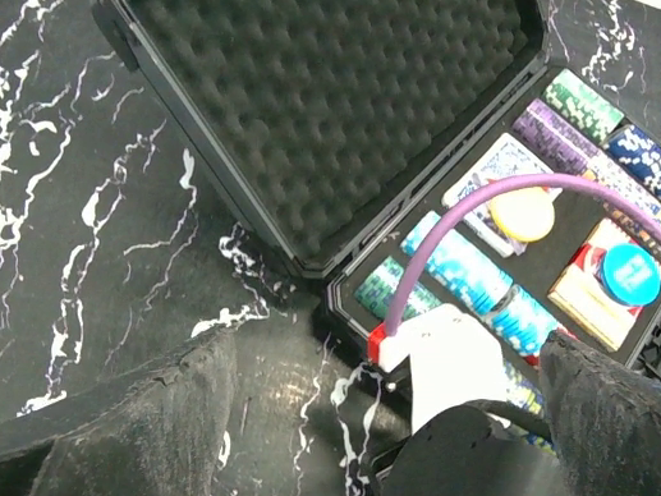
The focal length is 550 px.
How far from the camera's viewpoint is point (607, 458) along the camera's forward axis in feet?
0.309

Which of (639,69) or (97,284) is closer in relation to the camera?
(97,284)

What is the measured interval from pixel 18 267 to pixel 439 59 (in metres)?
0.345

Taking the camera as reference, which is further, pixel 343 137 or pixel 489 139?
pixel 489 139

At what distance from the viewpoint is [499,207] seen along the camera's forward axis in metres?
0.396

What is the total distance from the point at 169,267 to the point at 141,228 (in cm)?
3.7

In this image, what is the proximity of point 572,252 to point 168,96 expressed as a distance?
0.306 meters

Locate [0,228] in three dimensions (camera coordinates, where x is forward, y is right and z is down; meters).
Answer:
(0.411, -0.227, -0.013)

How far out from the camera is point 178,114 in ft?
1.063

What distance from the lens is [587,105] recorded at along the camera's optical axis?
463 mm

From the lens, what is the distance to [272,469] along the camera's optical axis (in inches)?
14.79

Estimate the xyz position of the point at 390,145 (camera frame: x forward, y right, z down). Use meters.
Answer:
(0.423, 0.047, -0.078)

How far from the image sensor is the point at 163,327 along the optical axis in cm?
40.2

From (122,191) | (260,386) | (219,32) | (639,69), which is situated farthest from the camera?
(639,69)

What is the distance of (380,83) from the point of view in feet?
1.358

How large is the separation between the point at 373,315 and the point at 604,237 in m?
0.198

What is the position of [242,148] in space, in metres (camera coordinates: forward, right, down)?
(0.358, -0.054, -0.062)

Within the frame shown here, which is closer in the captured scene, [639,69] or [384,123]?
[384,123]

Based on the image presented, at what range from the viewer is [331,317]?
38.3cm

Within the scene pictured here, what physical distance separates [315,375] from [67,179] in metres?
0.232

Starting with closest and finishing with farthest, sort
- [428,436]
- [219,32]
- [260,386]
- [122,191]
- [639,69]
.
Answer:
[428,436] < [219,32] < [260,386] < [122,191] < [639,69]

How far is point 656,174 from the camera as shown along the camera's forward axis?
17.75 inches

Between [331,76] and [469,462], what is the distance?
0.954 ft
